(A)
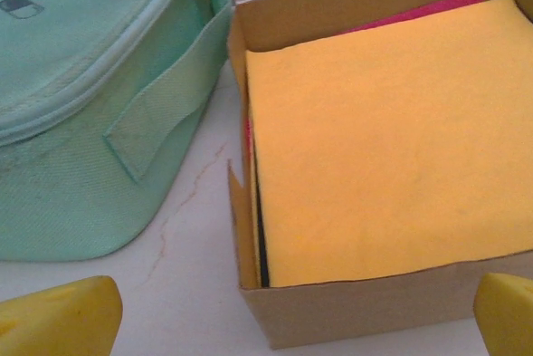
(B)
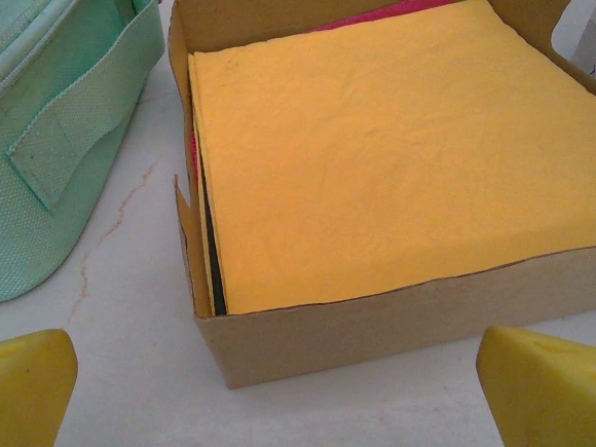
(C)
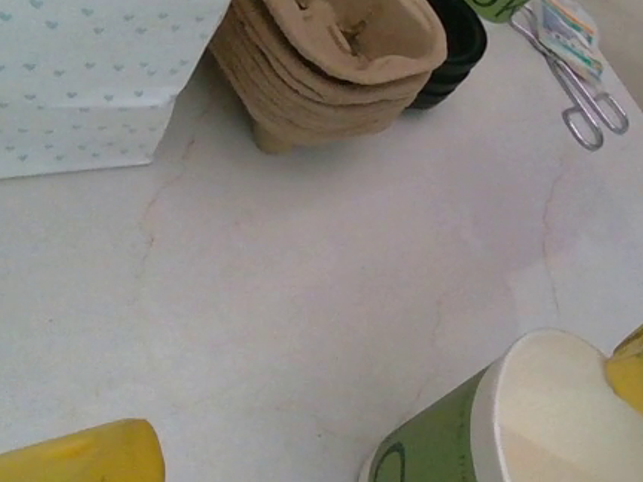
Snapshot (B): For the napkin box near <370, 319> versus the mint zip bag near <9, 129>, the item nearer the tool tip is the napkin box.
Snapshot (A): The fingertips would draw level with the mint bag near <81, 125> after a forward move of 7.0 cm.
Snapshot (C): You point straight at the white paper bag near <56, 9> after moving 11.0 cm left and 5.6 cm up.
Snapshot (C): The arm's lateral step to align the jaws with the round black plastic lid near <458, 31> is 3.7 cm right.
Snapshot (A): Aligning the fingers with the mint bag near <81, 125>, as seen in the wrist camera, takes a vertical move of 2.1 cm up.
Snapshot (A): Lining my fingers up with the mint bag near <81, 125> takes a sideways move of 8.9 cm left.
